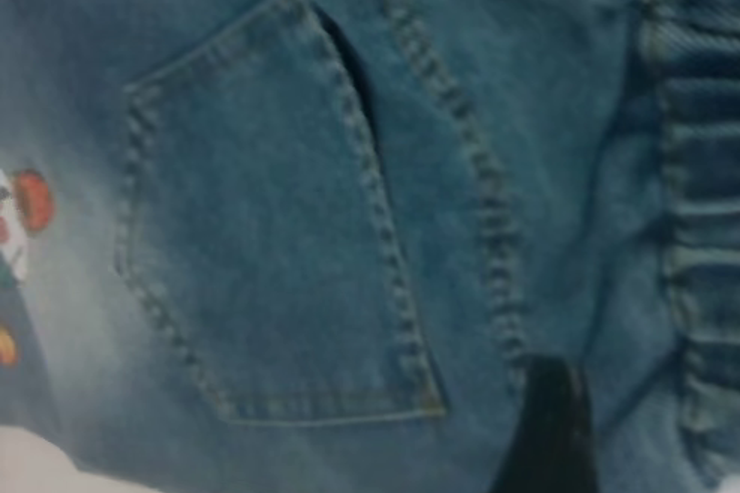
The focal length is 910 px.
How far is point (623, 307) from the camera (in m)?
0.170
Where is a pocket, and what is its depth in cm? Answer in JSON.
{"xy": [261, 253], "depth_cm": 26.7}
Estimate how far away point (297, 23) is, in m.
0.234
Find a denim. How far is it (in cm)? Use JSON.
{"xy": [397, 104], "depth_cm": 21.2}
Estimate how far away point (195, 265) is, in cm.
28.9
